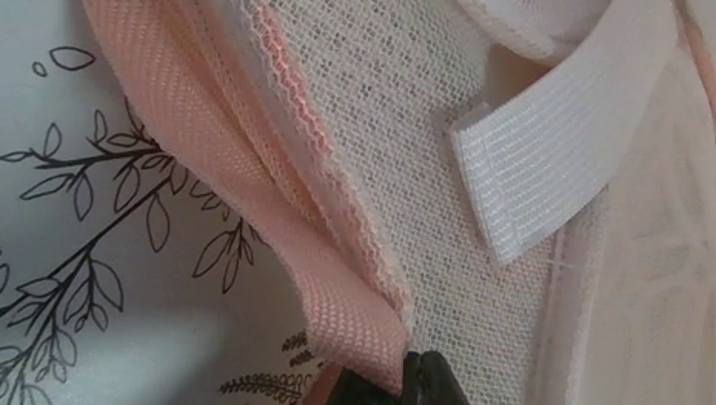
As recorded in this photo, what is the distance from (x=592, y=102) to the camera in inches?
5.38

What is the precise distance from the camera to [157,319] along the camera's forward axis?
0.092 m

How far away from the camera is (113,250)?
87 mm

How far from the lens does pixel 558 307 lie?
0.438 ft

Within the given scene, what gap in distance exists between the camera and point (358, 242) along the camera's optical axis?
0.096 m

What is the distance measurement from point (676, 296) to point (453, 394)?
115 millimetres

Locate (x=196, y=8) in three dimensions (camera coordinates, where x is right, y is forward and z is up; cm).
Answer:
(-2.1, 8.4, 2.5)

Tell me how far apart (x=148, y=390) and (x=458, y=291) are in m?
0.052

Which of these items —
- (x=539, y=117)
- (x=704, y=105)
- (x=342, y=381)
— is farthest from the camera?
(x=704, y=105)

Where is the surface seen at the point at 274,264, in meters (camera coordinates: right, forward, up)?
(-0.013, 0.106, -0.009)

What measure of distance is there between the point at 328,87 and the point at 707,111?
0.432 ft

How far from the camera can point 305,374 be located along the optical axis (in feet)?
0.369

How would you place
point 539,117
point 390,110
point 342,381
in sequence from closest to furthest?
point 342,381 → point 390,110 → point 539,117

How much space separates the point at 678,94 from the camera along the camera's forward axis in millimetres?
171

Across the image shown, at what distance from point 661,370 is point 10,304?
0.147 metres

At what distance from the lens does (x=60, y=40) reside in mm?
79

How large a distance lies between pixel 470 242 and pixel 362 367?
0.129ft

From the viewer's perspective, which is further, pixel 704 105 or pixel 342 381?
pixel 704 105

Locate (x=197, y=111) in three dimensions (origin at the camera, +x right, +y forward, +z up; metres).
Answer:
(-0.021, 0.087, 0.012)

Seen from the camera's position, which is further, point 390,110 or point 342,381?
point 390,110

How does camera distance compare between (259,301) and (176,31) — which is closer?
(176,31)

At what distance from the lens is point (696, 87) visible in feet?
0.581
